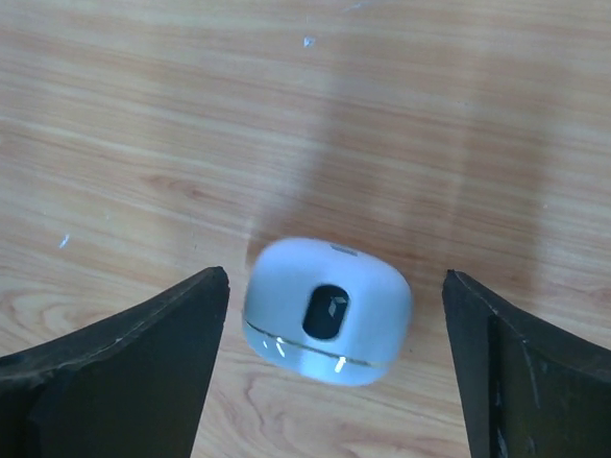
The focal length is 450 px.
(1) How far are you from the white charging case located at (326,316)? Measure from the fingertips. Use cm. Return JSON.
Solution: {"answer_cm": 1.7}
